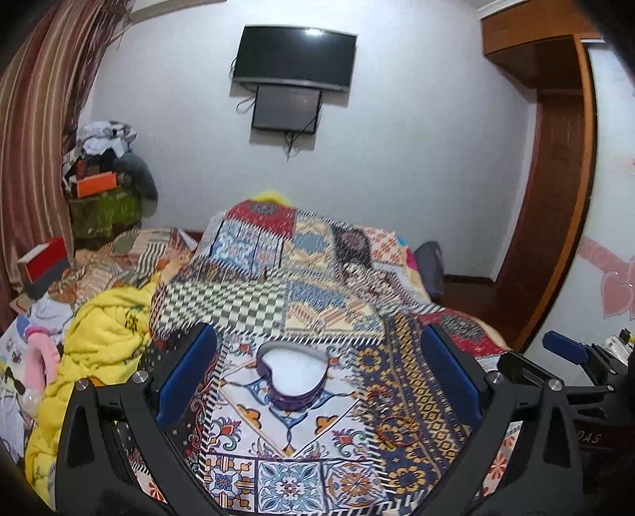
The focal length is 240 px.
Give a pixel on a purple heart-shaped box, and its distance along the optical axis in metres.

x=293, y=378, 0.29 meters

Along the viewing direction, how far away is the spot at pixel x=463, y=91?

1.28 meters

